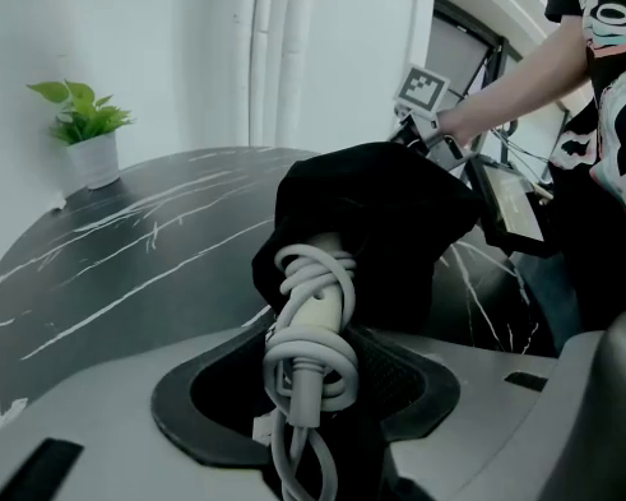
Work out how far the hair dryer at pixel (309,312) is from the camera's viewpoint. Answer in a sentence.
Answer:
From the viewpoint of this photo, the hair dryer at pixel (309,312) is 9.2 cm away.
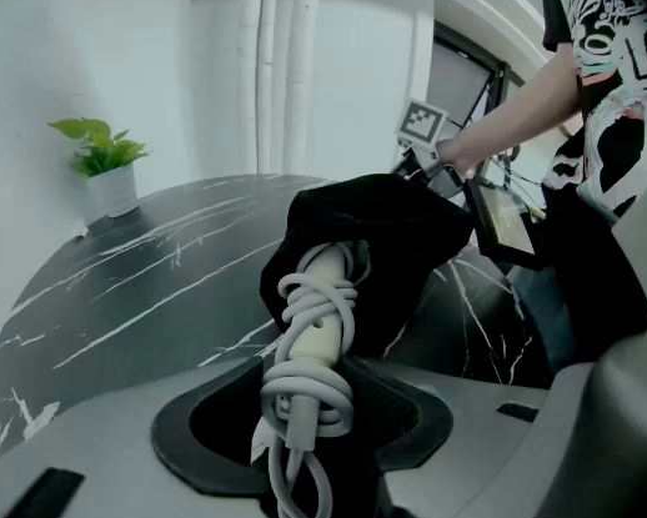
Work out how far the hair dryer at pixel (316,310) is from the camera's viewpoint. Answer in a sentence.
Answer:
From the viewpoint of this photo, the hair dryer at pixel (316,310) is 9.6 cm away.
